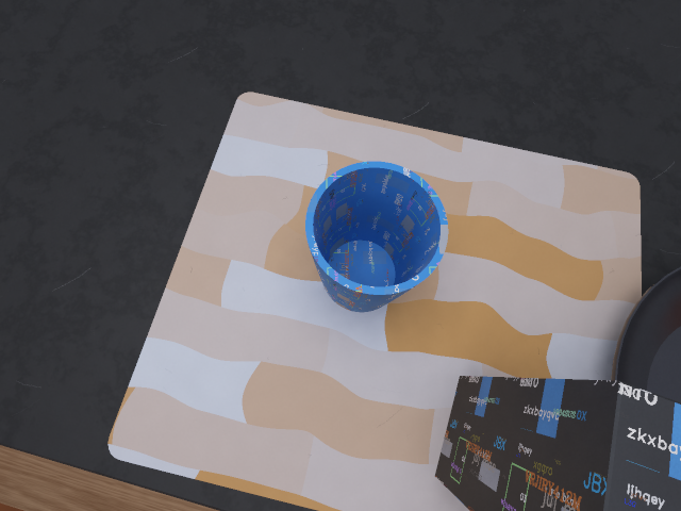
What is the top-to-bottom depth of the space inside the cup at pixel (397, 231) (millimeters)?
108 millimetres
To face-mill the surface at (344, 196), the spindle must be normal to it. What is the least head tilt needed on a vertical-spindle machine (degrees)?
86°
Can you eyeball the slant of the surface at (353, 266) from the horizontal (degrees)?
0°
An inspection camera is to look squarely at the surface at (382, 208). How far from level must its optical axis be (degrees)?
4°
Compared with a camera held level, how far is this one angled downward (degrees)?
73°
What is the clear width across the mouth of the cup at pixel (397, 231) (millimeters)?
72 millimetres
